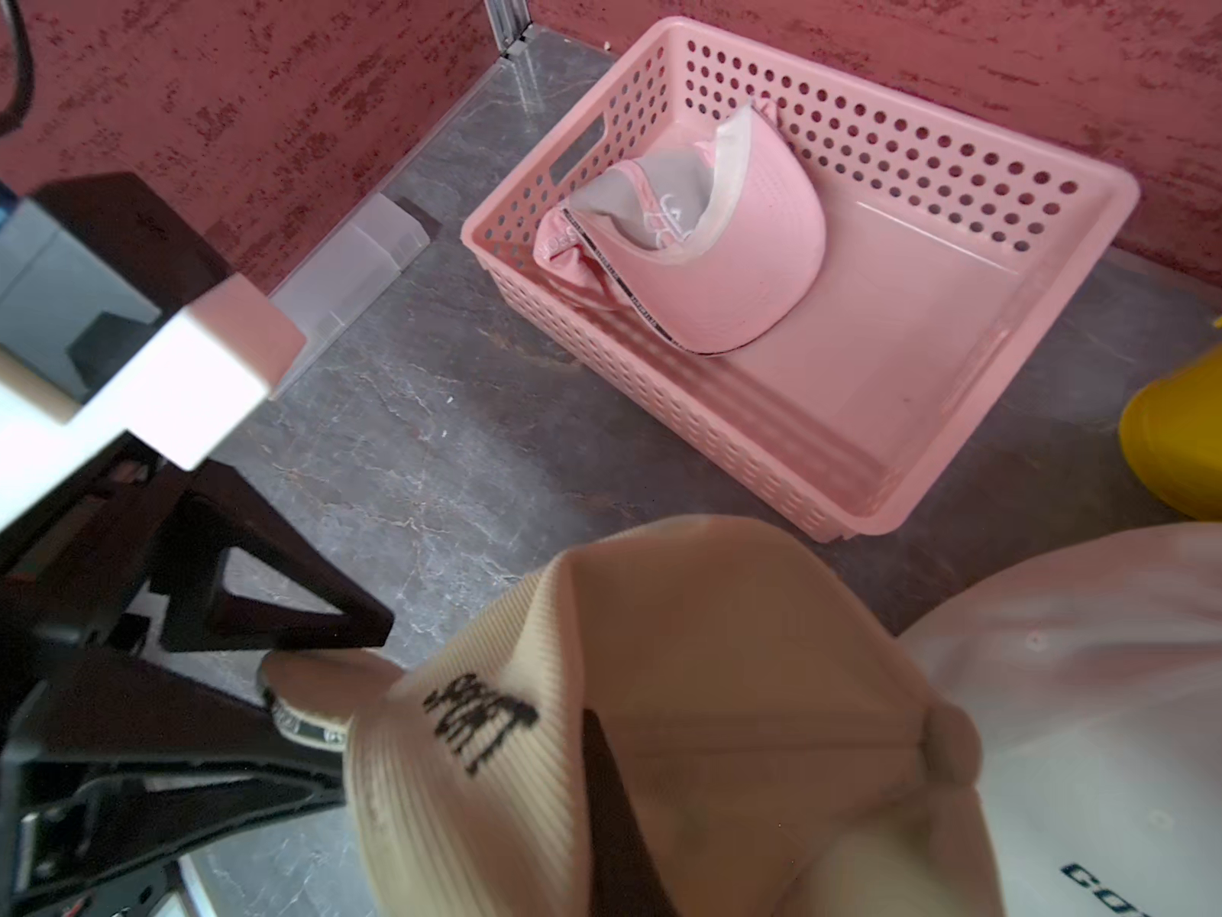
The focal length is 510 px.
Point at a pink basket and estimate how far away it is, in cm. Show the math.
Pixel: (971, 218)
Opposite edges: (604, 76), (1007, 383)
Size in the image = √((1007 - 604)² + (383 - 76)²) = 507 px
Real size ≈ 34.7 cm
Depth = focal length × real size / size in the image = 510 × 34.7 / 507 = 34.9 cm
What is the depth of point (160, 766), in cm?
11.1
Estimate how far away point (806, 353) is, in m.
0.381
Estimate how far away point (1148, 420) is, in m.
0.300
